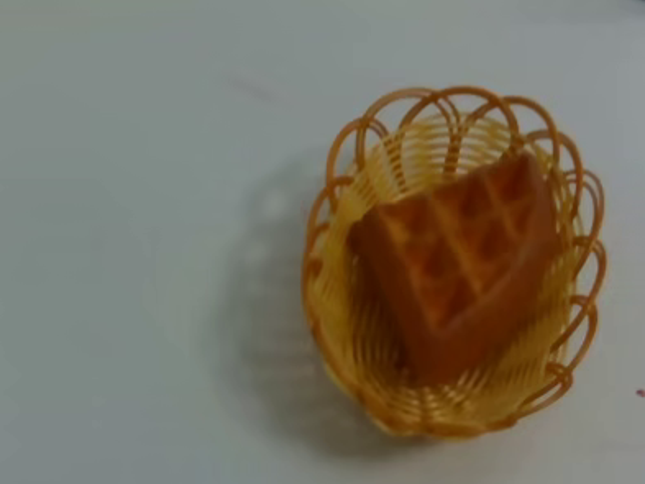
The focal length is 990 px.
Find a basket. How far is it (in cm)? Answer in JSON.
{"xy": [343, 324], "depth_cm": 40.4}
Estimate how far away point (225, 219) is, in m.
0.472
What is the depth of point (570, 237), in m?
0.409
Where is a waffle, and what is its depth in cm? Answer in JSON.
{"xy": [462, 260], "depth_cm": 39.2}
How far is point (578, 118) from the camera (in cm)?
51.4
